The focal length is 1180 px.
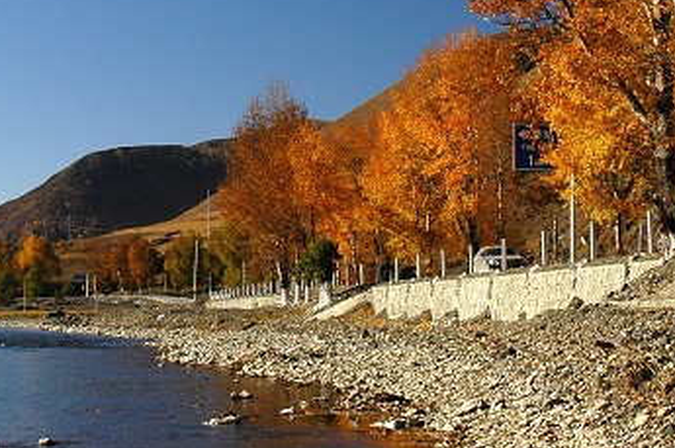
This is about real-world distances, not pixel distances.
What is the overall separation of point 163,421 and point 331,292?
42.7 metres

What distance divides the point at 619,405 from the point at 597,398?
1.44 meters

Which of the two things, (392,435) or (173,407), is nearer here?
(392,435)

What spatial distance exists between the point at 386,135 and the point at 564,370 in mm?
42933

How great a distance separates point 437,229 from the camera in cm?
6805

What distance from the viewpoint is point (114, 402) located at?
42.3 m

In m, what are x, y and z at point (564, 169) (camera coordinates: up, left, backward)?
(1.87, -7.52, -40.29)

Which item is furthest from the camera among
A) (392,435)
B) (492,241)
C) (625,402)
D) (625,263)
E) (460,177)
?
(492,241)

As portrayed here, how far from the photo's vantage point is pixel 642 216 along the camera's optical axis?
49.2 metres

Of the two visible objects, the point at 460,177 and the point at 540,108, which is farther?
the point at 460,177

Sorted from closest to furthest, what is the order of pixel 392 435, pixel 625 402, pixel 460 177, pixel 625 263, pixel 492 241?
pixel 625 402, pixel 392 435, pixel 625 263, pixel 460 177, pixel 492 241

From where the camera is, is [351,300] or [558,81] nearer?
[558,81]

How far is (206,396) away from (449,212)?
82.2 feet

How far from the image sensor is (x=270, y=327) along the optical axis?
73661mm

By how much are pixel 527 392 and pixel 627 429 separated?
7807 millimetres

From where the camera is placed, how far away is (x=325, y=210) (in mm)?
79253

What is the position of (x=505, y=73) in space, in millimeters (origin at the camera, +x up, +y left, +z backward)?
(7631, -8430, -60233)

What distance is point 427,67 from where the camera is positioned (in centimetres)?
7268

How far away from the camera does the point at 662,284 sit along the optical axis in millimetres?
31973

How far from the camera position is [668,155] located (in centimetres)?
3126

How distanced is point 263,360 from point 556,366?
88.2ft

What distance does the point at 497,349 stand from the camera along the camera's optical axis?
35899 millimetres

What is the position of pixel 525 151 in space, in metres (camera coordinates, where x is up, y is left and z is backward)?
(2.84, -7.21, -46.55)
